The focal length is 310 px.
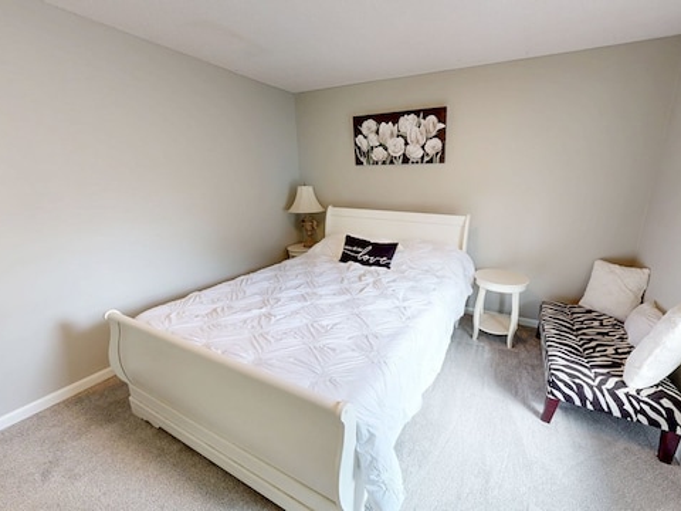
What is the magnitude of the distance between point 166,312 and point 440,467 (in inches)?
67.4

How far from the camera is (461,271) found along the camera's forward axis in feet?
8.13

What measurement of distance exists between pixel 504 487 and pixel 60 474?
213 centimetres

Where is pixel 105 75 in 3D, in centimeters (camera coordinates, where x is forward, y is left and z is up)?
(216, 146, 115)

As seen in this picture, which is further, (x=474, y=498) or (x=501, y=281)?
(x=501, y=281)

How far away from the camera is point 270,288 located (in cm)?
230

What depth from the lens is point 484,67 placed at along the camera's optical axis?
2.43m

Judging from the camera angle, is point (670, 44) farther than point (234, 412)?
Yes

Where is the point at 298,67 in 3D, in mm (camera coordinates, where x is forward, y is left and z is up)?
(2711, 322, 1629)

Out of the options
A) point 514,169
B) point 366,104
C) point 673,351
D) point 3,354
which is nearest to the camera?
point 673,351

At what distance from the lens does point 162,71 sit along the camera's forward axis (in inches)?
96.1

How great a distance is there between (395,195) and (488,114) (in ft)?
3.67

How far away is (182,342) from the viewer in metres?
1.46

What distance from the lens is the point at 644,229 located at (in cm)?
208

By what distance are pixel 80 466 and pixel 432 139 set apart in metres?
3.21

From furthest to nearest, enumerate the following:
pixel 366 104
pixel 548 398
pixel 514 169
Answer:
pixel 366 104 → pixel 514 169 → pixel 548 398

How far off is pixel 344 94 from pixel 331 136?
0.44 metres

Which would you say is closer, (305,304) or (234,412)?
(234,412)

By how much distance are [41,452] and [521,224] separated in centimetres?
351

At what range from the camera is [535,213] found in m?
2.47

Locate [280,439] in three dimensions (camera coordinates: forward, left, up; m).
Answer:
(1.21, 0.21, -0.70)

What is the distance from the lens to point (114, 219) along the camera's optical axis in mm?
2306

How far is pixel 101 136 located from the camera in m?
2.18
